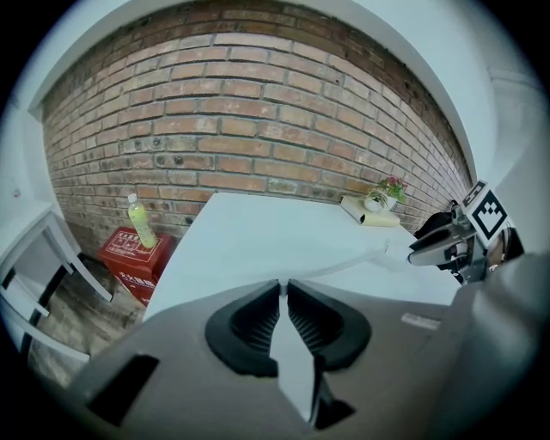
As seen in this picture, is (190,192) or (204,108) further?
(190,192)

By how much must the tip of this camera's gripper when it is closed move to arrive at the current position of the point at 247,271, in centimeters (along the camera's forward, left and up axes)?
(8.5, 5.6, -3.3)

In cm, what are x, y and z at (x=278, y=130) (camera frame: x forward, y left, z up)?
(35.3, 0.1, 26.8)

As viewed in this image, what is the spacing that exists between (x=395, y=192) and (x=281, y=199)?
440mm

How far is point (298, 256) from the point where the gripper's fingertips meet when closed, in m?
0.139

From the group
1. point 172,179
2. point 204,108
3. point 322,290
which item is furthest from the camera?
point 172,179

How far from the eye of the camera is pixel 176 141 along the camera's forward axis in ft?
1.036

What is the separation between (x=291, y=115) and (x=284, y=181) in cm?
21.6

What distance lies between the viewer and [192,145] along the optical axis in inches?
13.19

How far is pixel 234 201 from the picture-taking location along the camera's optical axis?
15.25 inches

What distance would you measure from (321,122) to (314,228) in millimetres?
338

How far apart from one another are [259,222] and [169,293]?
9.16 inches

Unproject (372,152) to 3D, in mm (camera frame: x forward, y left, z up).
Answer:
(417, -374, 260)

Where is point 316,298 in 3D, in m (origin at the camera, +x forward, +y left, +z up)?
(0.071, -0.024, -0.050)

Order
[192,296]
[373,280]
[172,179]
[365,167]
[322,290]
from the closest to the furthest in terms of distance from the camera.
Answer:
[322,290] → [192,296] → [373,280] → [172,179] → [365,167]

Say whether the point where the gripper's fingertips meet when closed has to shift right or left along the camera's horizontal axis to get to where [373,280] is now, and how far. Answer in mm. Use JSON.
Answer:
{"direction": "right", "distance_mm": 182}

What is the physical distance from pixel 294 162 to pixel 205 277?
401 millimetres

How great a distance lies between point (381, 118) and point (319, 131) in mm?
282

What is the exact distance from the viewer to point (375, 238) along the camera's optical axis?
0.346 metres

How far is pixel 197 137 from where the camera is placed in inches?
12.78

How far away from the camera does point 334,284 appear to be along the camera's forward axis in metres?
0.197

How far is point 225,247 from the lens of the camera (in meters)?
0.229

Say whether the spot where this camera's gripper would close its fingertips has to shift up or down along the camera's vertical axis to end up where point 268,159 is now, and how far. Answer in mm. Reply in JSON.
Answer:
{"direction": "up", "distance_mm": 242}

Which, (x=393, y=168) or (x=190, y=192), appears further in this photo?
(x=393, y=168)

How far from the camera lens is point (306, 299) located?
80 millimetres

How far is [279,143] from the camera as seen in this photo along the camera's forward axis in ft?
1.234

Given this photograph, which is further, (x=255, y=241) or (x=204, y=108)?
(x=204, y=108)
